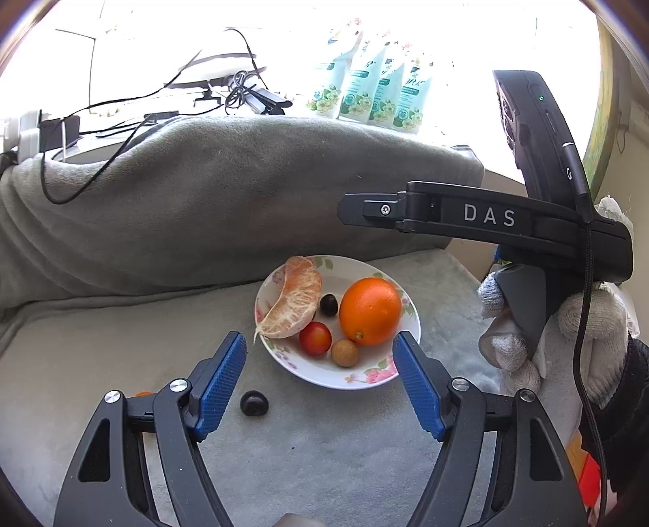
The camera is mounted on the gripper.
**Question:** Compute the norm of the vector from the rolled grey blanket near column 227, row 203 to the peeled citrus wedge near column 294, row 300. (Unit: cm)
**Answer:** Roughly 11.0cm in a straight line.

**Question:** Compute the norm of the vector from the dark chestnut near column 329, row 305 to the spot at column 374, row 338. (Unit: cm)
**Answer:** Roughly 6.6cm in a straight line.

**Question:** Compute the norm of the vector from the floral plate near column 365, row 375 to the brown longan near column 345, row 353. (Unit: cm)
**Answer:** Roughly 2.8cm in a straight line.

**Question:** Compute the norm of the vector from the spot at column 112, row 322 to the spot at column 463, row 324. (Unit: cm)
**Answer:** Roughly 45.4cm in a straight line.

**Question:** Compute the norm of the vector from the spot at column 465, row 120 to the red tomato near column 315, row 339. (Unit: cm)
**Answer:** Roughly 157.6cm in a straight line.

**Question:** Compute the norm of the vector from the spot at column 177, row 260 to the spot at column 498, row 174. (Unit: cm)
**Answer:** Roughly 56.6cm in a straight line.

